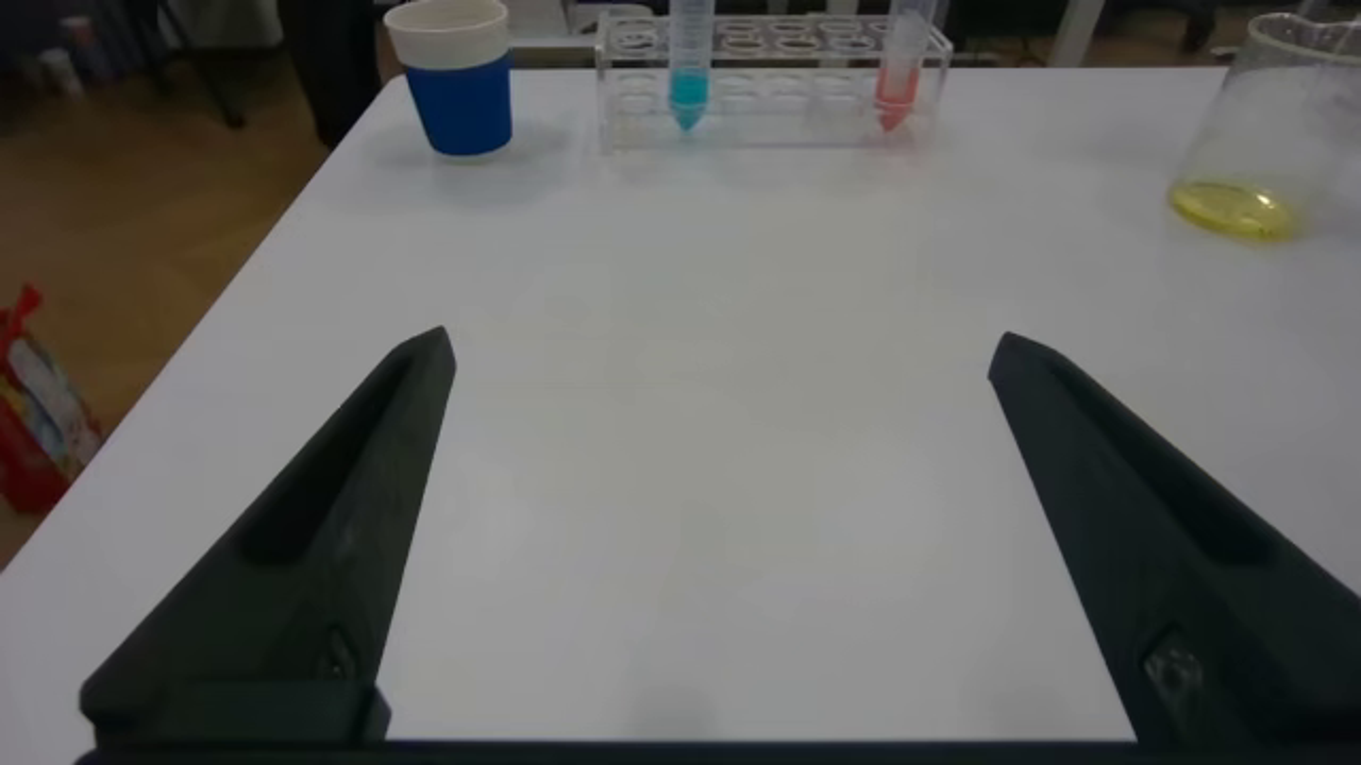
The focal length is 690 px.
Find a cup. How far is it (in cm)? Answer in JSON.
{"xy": [451, 35], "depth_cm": 41.1}
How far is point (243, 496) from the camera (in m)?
0.28
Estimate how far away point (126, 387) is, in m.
1.35
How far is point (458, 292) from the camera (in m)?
0.37
